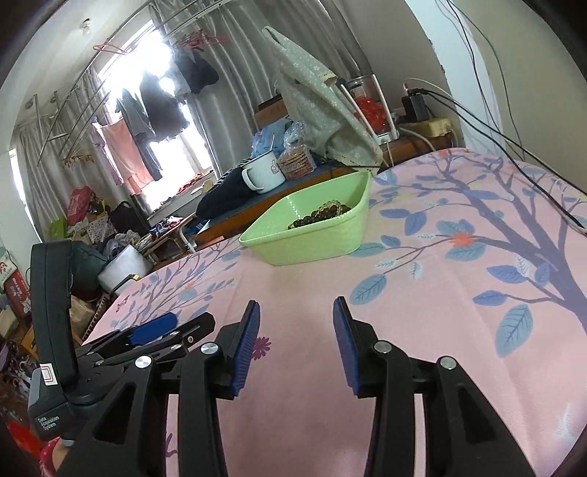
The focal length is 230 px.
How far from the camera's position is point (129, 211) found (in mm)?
1818

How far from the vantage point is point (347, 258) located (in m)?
0.246

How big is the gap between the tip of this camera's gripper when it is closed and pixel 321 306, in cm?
7.8

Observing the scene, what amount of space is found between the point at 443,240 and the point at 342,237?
0.107 m

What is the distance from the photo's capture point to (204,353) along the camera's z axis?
0.071 metres

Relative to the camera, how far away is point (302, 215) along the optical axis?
39.3 centimetres

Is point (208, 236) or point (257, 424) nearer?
point (257, 424)

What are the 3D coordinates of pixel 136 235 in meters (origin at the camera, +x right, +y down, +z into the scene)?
(-1.614, -0.150, 1.877)

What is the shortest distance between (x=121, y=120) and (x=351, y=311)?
6.900 feet

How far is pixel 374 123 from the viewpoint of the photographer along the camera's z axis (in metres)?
0.465

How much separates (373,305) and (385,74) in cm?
72.1

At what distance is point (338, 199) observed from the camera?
0.363 meters

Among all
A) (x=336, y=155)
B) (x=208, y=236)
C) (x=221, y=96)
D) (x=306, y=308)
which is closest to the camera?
(x=306, y=308)

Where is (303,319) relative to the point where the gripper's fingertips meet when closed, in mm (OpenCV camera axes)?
(7, 26, 69)

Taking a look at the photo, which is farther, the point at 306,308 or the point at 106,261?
the point at 106,261

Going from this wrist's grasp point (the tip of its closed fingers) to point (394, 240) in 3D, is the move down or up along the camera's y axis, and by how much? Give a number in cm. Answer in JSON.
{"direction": "up", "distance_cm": 4.7}

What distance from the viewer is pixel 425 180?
0.317 m

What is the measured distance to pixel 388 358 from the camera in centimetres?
6.9

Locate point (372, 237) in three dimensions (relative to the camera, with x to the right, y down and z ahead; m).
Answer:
(0.092, -0.016, 0.258)

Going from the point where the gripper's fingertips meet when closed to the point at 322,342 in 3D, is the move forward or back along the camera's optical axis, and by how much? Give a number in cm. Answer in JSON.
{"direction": "forward", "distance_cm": 3.9}

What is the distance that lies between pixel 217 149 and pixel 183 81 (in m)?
0.616

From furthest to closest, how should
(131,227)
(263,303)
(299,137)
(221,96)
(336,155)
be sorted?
(131,227) > (221,96) > (299,137) > (336,155) > (263,303)

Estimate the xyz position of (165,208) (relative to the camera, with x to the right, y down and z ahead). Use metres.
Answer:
(-1.260, -0.406, 1.898)

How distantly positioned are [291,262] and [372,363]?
0.718 ft

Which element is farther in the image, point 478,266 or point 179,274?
point 179,274

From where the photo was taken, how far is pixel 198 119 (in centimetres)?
140.3

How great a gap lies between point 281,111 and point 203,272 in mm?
1267
